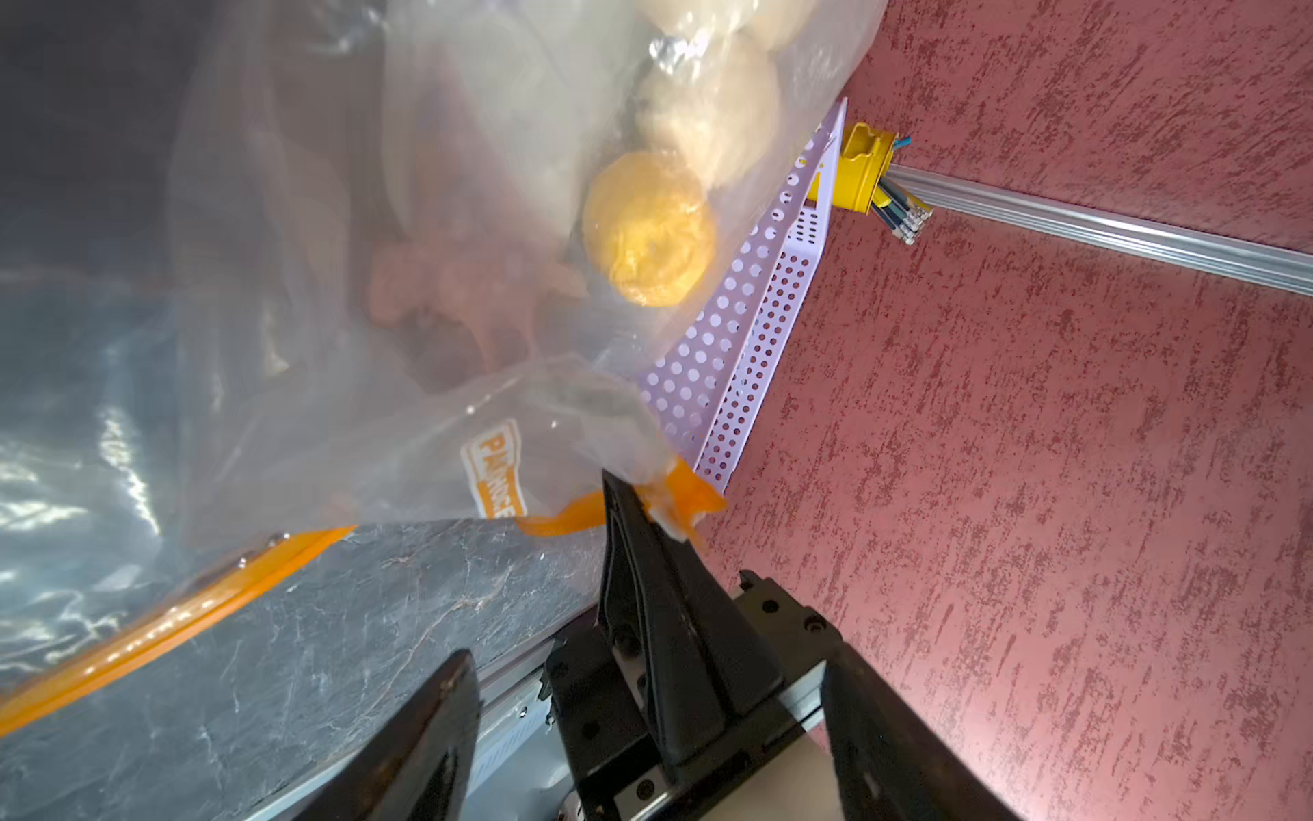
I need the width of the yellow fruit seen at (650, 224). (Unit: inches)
2.5in or so.
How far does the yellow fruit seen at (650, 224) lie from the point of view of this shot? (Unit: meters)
The yellow fruit seen at (650, 224) sits about 0.225m away.
